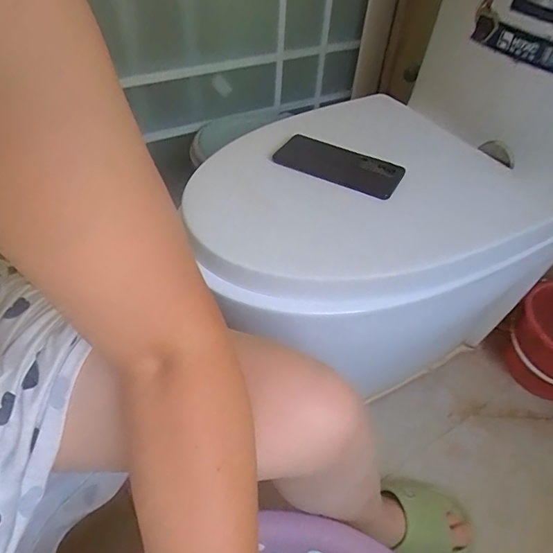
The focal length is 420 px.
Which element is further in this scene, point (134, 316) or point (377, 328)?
point (377, 328)

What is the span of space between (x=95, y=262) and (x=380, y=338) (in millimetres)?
392

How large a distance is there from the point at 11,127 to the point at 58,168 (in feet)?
0.08

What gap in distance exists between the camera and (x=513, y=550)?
0.65 metres

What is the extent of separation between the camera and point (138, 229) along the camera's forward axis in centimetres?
22.2

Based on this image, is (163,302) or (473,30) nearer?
(163,302)

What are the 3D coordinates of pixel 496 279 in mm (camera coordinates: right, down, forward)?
(282, 4, 544)

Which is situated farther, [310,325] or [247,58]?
[247,58]

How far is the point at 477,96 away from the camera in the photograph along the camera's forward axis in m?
0.78

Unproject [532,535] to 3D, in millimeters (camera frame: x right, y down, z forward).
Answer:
(399, 404, 661)

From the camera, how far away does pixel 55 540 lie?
0.51 metres

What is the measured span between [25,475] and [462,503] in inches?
25.58

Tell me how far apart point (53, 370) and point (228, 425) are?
0.17 metres

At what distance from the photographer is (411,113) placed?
2.292 feet

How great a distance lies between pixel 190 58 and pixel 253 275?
629 mm

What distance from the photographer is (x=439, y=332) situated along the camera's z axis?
0.60 meters

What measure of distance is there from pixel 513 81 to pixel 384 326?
1.505 ft

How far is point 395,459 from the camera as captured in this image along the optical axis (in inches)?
28.91

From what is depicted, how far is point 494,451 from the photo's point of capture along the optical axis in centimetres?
75.6

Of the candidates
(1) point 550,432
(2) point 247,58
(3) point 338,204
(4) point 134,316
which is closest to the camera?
(4) point 134,316

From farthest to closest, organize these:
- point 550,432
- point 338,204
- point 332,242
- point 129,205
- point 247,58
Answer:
1. point 247,58
2. point 550,432
3. point 332,242
4. point 338,204
5. point 129,205

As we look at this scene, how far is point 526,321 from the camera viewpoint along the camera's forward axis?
815mm

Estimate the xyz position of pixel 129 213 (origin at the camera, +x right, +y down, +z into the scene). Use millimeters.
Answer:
(-74, -32, 214)
